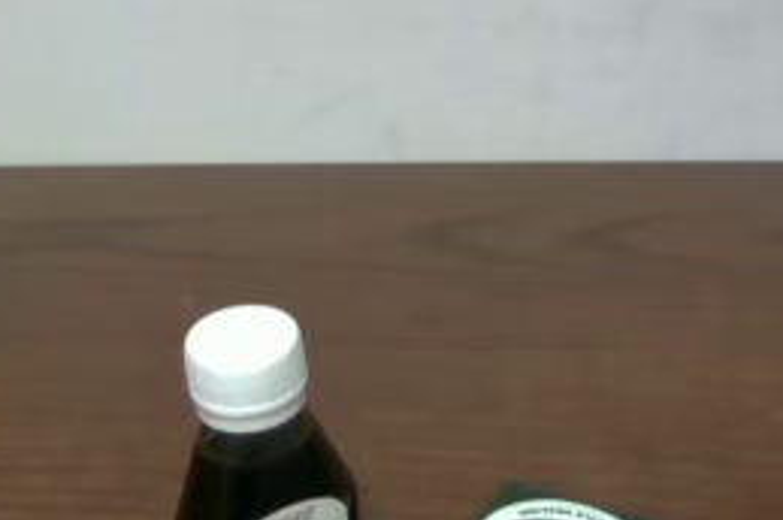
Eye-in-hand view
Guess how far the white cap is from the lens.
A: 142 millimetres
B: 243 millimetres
B

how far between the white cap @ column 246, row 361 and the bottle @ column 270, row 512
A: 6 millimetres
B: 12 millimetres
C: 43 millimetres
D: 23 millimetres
C

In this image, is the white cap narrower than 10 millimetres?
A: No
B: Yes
A

